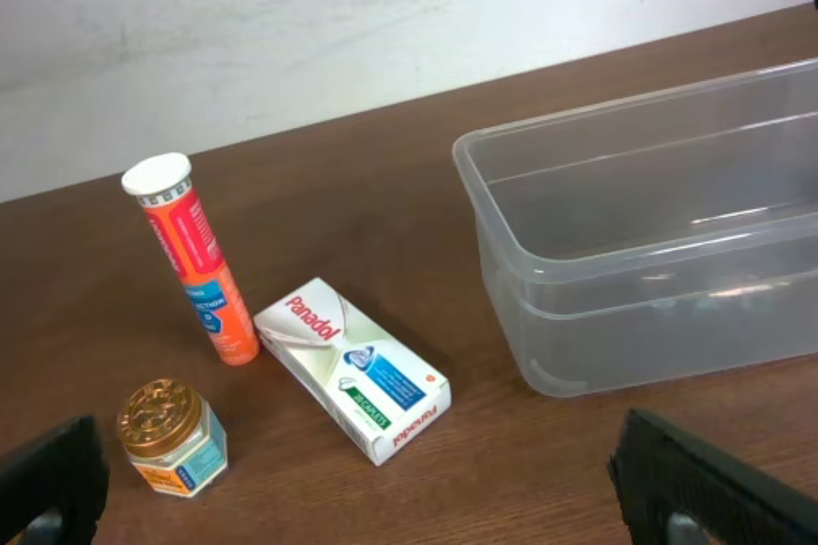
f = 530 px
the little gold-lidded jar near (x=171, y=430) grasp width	5.6 cm.
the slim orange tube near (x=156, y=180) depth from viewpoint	25.5 cm.
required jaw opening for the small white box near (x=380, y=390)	5.1 cm.
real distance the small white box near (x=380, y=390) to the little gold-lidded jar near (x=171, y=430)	10.1 cm.
